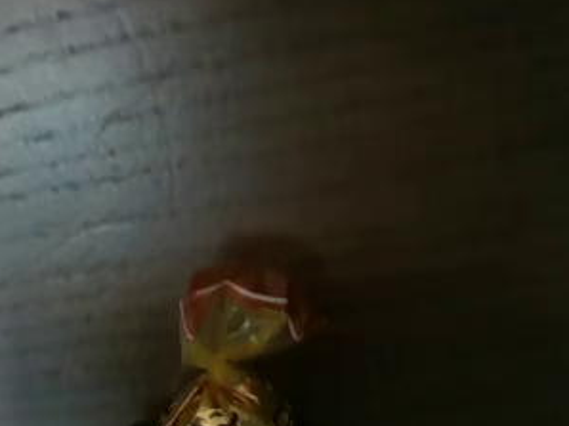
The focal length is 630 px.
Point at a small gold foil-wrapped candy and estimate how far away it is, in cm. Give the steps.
Position in the image: (228, 421)
Endpoints: (165, 416), (291, 424)
Apparent span = sqrt((291 - 165)**2 + (424 - 416)**2) = 126 px
Real span ~ 1.7 cm
Depth = focal length * real span / apparent span = 630 * 1.7 / 126 = 8.5 cm
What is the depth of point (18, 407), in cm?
10.0
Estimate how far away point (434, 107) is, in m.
0.089
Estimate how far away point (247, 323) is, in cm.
8.5
